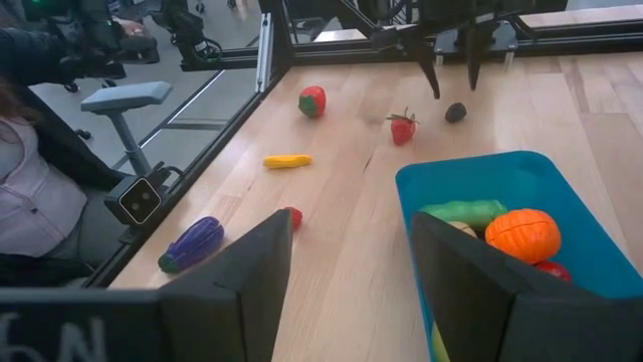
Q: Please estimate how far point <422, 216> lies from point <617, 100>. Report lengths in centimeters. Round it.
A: 49
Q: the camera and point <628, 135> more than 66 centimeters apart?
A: no
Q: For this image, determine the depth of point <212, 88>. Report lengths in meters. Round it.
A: 3.14
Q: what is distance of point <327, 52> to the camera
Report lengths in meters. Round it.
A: 0.68
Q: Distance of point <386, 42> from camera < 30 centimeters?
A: no
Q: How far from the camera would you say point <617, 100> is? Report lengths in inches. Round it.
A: 17
